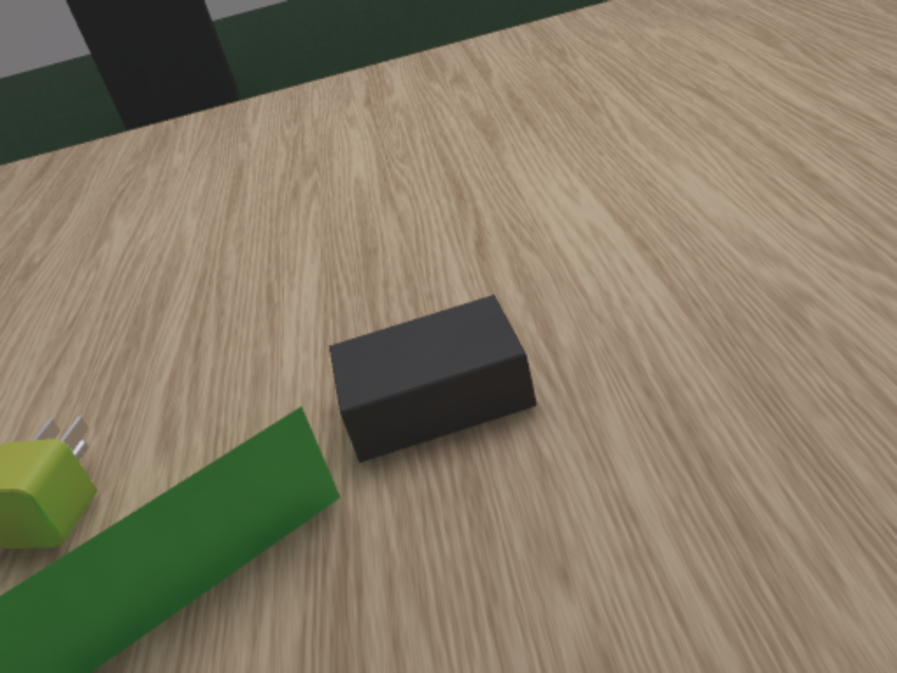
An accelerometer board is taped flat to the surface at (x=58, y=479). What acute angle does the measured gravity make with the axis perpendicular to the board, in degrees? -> 89
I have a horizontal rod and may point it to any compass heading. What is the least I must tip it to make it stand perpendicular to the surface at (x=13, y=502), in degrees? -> 0
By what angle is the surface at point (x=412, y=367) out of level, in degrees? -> 0
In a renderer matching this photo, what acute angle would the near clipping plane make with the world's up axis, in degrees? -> 34
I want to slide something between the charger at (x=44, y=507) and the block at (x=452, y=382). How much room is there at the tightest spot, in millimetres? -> 96
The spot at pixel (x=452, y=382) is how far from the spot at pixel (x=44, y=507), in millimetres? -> 143
